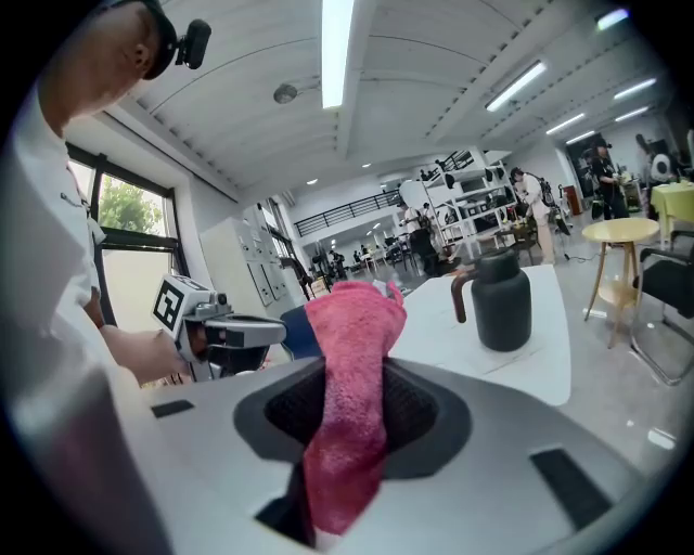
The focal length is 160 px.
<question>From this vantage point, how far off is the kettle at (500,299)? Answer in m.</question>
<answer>0.26 meters</answer>
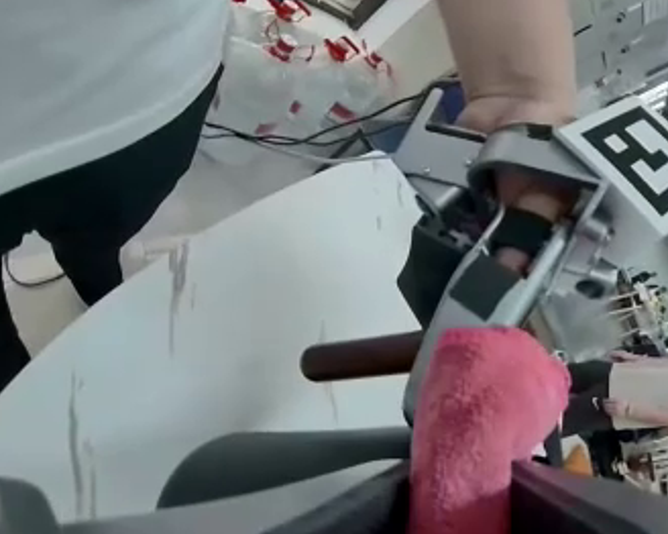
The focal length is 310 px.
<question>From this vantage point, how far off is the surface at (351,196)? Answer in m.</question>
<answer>0.45 meters</answer>
